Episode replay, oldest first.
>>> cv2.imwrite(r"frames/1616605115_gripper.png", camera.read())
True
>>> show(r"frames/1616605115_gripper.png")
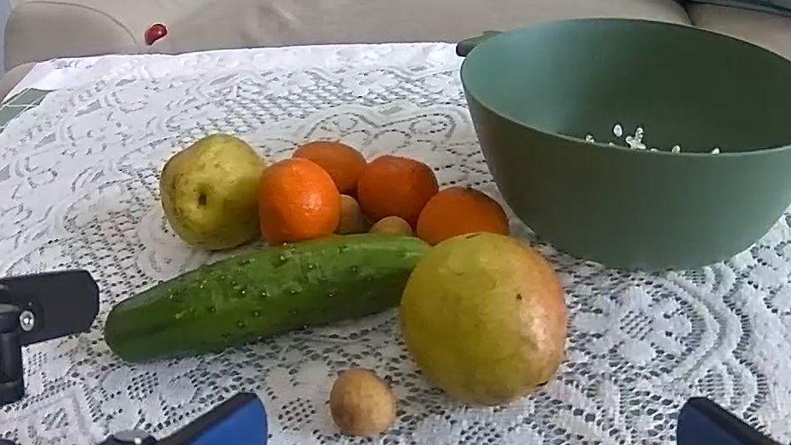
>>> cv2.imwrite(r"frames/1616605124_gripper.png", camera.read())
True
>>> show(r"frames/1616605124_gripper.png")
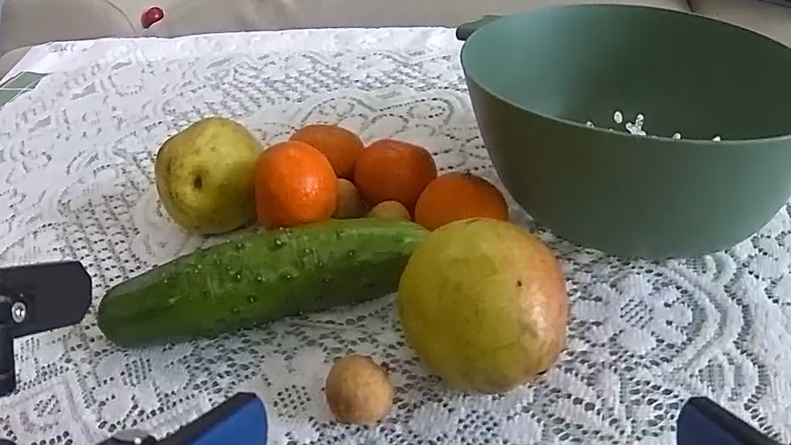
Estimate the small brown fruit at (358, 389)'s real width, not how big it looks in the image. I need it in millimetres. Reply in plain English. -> 26 mm, roughly.
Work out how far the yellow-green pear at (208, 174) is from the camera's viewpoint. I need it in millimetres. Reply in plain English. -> 301 mm, roughly.
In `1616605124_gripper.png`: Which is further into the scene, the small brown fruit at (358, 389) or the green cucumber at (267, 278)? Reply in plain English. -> Probably the green cucumber.
